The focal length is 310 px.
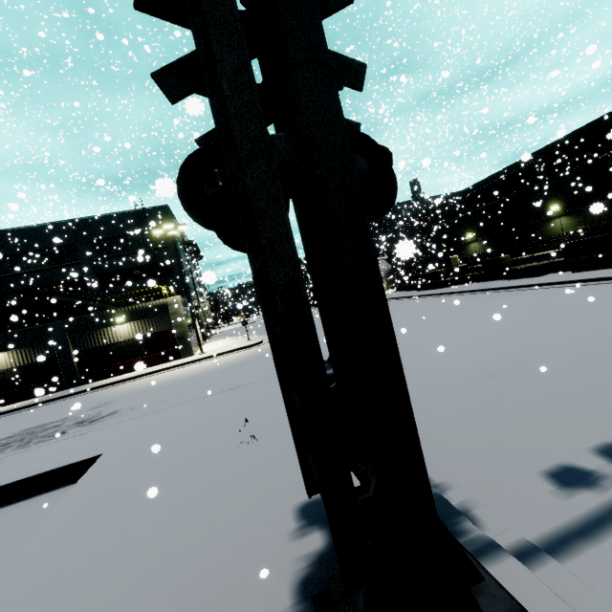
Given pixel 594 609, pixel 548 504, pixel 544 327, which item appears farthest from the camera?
pixel 544 327

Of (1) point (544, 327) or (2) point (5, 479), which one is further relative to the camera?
(1) point (544, 327)

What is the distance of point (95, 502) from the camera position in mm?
5047

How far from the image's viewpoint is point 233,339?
2916 centimetres

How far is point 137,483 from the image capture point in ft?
17.5

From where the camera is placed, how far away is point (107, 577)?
336cm

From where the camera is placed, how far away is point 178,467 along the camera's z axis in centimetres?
559

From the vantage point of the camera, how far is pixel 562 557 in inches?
105

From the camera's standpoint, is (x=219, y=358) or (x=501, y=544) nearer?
(x=501, y=544)

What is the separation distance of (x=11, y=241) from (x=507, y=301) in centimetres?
4012

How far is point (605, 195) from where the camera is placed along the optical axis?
18969 mm

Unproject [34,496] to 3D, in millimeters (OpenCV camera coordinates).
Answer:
(-6136, 4318, 6926)

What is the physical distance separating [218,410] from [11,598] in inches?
200

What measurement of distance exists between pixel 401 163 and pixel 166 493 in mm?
7158

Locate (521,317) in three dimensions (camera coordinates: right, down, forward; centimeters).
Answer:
(818, 45, 1160)

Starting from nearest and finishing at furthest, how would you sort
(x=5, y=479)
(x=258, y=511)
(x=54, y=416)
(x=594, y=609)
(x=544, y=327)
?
1. (x=594, y=609)
2. (x=258, y=511)
3. (x=5, y=479)
4. (x=544, y=327)
5. (x=54, y=416)

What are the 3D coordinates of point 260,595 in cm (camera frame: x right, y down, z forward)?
(-40, 257, 272)

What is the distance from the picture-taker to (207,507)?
13.6ft

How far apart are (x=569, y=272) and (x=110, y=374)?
106 ft

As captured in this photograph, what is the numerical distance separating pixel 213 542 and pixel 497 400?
17.2 feet

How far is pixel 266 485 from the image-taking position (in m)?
4.36

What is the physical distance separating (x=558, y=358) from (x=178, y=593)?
8.24 m

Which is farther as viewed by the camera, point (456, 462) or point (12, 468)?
point (12, 468)
